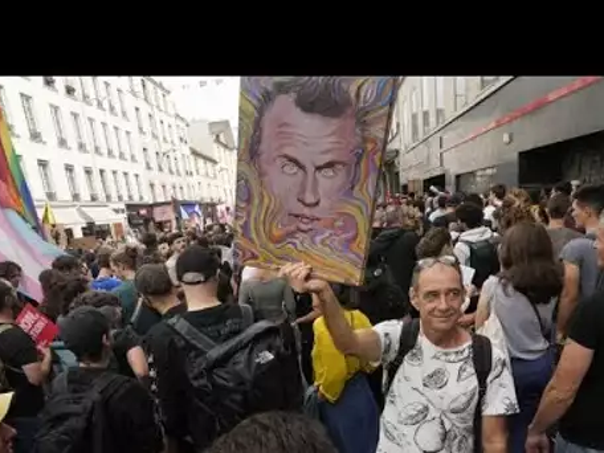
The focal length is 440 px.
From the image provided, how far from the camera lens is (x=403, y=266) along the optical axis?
4.61 m

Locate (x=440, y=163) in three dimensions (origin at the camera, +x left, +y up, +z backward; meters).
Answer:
(-6.06, 2.75, -19.03)

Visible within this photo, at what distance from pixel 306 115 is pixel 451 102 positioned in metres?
16.6

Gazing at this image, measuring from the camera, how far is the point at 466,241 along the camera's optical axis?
3.84 m

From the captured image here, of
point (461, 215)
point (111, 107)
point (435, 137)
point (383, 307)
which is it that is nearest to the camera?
point (383, 307)

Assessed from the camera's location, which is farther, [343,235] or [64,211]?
[64,211]

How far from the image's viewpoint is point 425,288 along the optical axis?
73.2 inches

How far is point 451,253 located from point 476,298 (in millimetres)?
402

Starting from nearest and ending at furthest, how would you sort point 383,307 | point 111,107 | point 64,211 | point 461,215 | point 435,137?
point 383,307 → point 461,215 → point 435,137 → point 64,211 → point 111,107

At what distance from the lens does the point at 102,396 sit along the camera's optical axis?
2.21 metres

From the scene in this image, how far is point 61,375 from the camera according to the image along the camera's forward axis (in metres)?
2.40

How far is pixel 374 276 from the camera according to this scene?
3.78 m

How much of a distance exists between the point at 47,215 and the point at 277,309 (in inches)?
384

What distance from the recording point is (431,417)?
178 cm

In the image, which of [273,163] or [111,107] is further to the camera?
[111,107]

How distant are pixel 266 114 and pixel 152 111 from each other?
44.6 meters

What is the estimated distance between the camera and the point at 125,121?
36748 mm

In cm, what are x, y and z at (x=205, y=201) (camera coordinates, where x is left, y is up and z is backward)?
(1169, 300, -5510)

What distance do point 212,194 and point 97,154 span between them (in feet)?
91.7

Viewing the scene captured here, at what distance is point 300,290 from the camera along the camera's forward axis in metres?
1.72

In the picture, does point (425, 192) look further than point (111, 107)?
No

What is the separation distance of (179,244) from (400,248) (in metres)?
3.85

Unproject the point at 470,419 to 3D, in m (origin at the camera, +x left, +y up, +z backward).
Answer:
(-0.70, -0.79, -1.78)
